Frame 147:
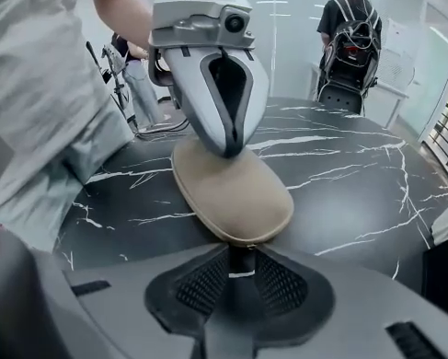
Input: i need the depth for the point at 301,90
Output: 1745 millimetres
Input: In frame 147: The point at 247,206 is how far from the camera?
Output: 114 millimetres
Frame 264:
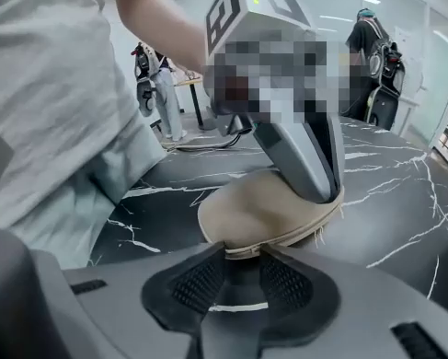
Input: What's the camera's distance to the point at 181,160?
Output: 281 millimetres
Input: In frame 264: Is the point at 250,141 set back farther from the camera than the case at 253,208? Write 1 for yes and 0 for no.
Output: 1
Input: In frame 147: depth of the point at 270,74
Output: 1805 millimetres
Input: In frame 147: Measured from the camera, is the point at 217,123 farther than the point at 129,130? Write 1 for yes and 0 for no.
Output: 0
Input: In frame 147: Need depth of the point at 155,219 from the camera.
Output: 158 millimetres
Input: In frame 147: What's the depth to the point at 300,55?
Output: 1395 millimetres
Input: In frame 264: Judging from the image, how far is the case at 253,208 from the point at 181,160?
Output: 211 millimetres
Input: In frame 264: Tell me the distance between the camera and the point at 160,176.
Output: 256 millimetres
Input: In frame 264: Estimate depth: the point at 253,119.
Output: 109 millimetres
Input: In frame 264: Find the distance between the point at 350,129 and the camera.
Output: 267 millimetres
